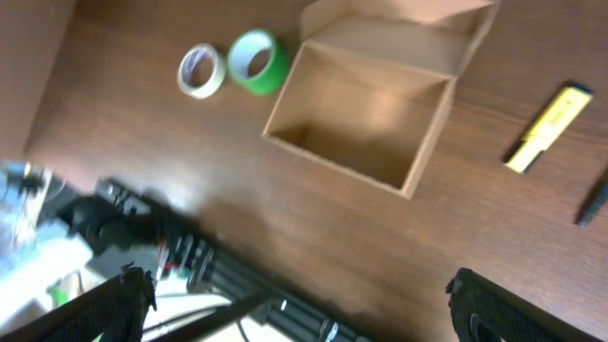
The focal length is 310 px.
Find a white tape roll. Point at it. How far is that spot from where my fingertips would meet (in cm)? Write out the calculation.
Where the fingertips would meet: pixel (300, 283), depth ~ 9.5 cm
White tape roll: pixel (203, 51), depth ~ 58.4 cm
Forward = object depth - fingertip depth = 58.4 - 9.5 = 48.9 cm
Right of the fingertips ~ -18.5 cm
Down from the fingertips ~ -26.0 cm
Straight-line distance = sqrt(forward**2 + right**2 + down**2) = sqrt(48.9**2 + (-18.5)**2 + (-26.0)**2) = 58.4 cm
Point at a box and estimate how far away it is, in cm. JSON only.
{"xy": [364, 104], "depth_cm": 46.0}
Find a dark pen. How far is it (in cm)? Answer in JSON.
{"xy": [600, 198], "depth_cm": 33.5}
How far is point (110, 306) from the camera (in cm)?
7.4
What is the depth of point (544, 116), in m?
0.361
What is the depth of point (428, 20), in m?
0.424
